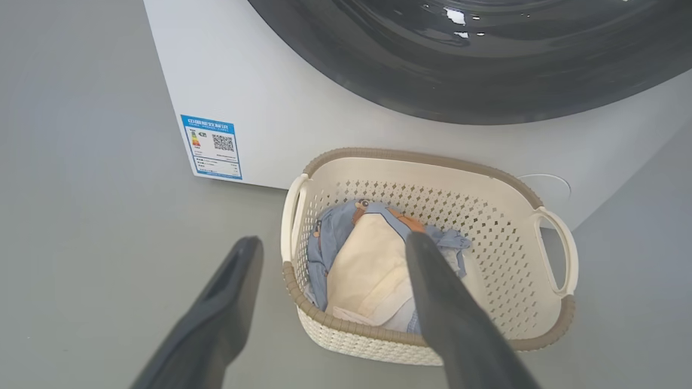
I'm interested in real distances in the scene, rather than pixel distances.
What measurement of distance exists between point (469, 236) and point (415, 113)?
22.3 cm

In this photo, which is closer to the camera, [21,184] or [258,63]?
[258,63]

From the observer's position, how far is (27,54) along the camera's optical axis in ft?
2.180

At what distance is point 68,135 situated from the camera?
563 millimetres

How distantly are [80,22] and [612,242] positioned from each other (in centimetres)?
106.9

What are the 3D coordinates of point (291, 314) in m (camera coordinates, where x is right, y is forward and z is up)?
(-0.064, 0.444, -0.141)

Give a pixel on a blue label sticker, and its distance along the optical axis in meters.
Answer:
(211, 144), 0.468 meters

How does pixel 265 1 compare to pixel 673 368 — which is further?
pixel 673 368

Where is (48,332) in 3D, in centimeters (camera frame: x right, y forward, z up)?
(-32.0, 39.7, -15.0)

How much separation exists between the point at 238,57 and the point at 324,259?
0.786 feet

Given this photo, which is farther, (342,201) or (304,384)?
(342,201)

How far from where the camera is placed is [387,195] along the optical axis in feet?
1.577

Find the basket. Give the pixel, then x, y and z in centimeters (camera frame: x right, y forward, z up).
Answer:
(434, 172), at (10.9, 45.6, 2.6)

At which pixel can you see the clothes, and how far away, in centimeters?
(367, 270), 40.3 centimeters

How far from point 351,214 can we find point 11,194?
0.459 meters

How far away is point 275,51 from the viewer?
356 millimetres

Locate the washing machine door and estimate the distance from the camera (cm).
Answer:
(503, 65), 31.4 cm

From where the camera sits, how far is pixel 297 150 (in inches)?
18.25

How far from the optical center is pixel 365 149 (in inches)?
17.06

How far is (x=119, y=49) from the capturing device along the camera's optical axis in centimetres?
70.7

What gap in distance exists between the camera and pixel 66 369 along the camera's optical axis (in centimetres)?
38.0
